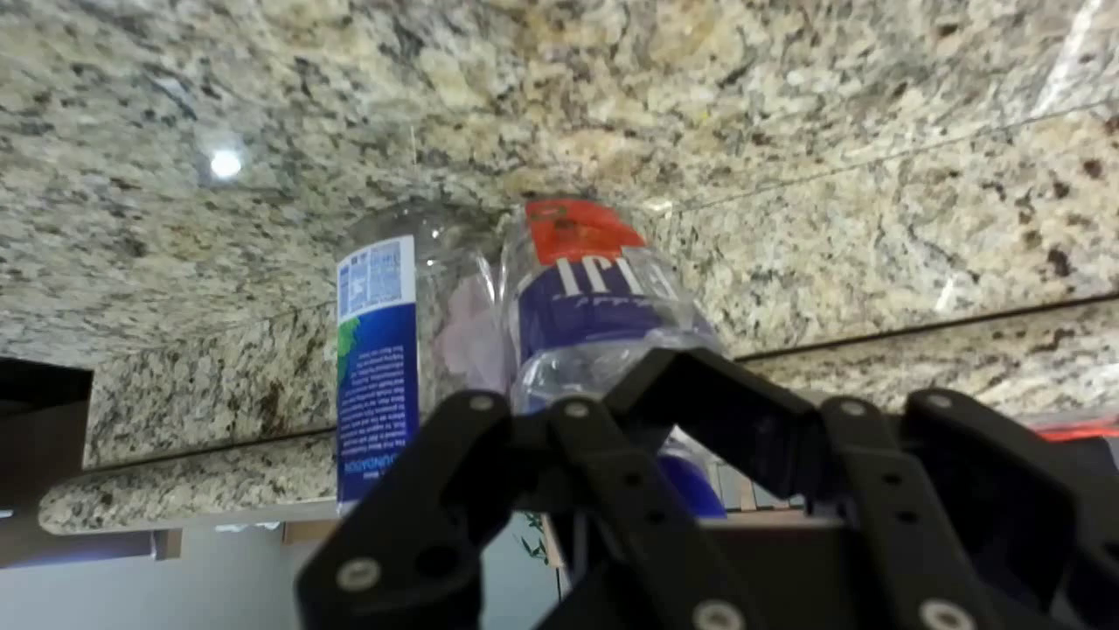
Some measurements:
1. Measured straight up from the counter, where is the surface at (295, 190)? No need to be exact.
~0 cm.
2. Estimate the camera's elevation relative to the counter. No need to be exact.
~14 cm.
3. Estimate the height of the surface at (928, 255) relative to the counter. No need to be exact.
~5 cm.
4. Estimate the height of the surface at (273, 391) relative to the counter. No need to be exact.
~4 cm.
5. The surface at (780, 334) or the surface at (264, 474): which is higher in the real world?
The surface at (264, 474).
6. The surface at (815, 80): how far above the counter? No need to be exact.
~0 cm.
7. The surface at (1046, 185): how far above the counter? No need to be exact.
~3 cm.
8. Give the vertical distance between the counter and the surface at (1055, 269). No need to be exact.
~6 cm.
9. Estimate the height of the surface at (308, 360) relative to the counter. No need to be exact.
~3 cm.
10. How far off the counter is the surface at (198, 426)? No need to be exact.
~6 cm.
